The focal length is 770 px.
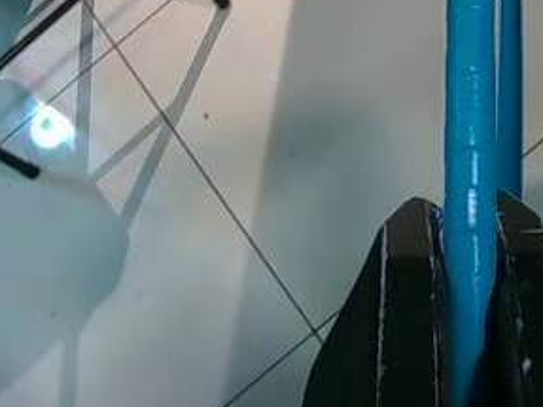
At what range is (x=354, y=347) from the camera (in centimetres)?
7.6

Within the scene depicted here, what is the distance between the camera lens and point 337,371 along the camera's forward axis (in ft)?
0.249

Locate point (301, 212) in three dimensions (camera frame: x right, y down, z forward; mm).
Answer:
(39, 10, 989)

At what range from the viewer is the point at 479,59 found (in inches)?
3.18

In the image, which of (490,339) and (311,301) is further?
(311,301)

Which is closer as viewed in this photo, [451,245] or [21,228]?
[451,245]

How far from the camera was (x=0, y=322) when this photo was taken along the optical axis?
3.584 feet

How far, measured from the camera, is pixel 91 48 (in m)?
1.122

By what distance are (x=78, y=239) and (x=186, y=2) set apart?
354mm

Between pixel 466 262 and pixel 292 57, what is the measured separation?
0.973 metres

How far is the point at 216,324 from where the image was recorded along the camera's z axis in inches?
39.11

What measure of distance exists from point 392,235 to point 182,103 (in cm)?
100.1

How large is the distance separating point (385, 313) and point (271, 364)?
908 mm

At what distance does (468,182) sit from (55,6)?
1.158 metres

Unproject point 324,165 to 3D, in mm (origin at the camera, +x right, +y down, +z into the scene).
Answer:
(68, -50, 989)

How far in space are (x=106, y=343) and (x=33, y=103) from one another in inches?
14.03

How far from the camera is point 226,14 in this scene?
1071mm

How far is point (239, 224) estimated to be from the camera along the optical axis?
39.78 inches

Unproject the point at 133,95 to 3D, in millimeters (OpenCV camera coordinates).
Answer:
(-187, -150, 1085)

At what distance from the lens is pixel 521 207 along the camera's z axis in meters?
0.087
